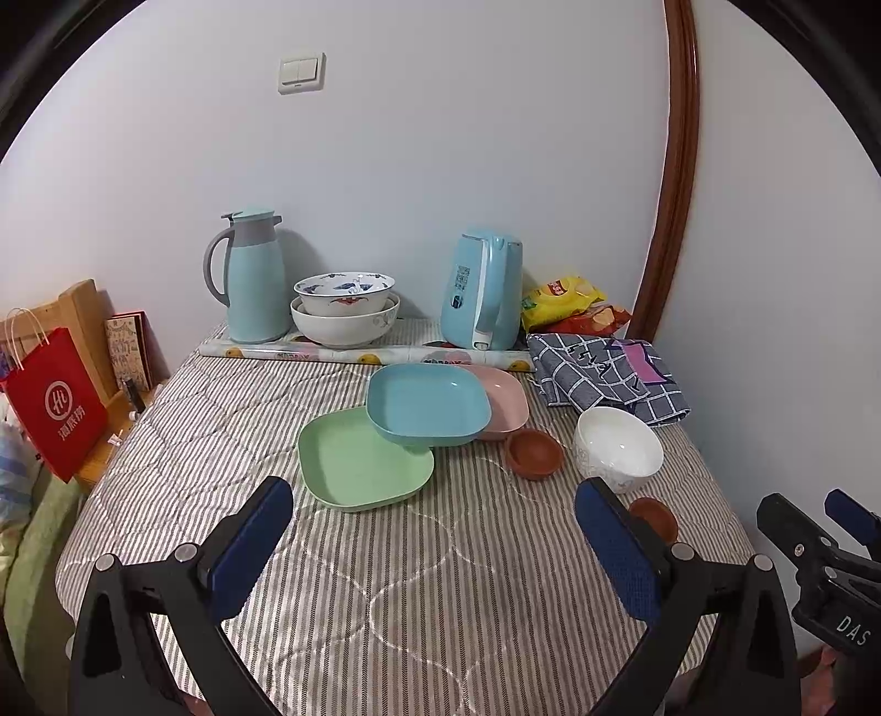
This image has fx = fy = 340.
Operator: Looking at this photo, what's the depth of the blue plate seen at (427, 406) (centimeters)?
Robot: 41.5 centimeters, roughly.
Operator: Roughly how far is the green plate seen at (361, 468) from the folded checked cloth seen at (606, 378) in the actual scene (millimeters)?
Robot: About 400 millimeters apart.
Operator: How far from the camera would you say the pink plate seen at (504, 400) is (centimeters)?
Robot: Close to 49.3 centimeters.
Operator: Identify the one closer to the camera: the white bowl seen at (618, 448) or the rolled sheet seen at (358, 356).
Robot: The white bowl is closer to the camera.
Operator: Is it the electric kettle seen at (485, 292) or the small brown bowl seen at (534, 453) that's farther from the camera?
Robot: The electric kettle lies farther out.
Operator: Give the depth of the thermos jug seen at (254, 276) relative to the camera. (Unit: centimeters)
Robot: The camera is 50.5 centimeters from the thermos jug seen at (254, 276).
